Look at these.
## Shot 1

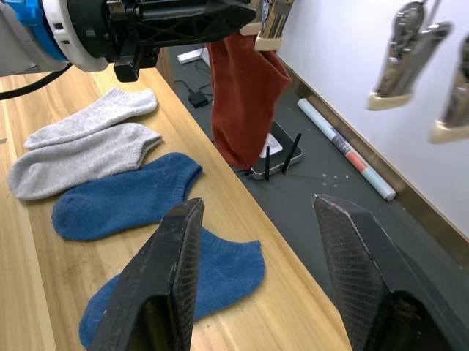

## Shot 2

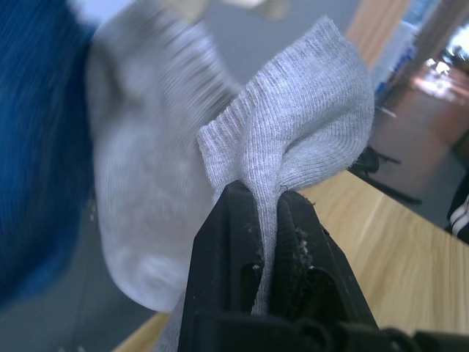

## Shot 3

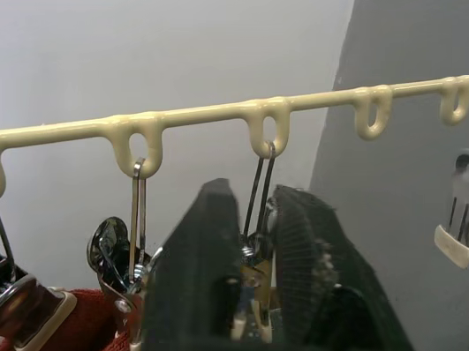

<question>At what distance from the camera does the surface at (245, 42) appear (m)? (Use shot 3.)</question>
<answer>Around 0.683 meters</answer>
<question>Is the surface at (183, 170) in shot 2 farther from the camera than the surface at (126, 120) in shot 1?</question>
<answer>No</answer>
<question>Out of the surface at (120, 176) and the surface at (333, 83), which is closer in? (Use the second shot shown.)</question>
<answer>The surface at (333, 83)</answer>
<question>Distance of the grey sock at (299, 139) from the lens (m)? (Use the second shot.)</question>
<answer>Around 0.099 meters</answer>
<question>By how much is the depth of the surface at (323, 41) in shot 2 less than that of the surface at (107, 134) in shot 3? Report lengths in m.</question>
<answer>0.021 meters</answer>
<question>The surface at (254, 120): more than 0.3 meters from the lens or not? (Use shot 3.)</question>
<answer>No</answer>
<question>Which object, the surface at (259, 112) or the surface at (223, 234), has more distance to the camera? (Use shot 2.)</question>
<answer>The surface at (259, 112)</answer>
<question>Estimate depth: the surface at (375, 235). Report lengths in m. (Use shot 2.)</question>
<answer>Around 0.335 meters</answer>
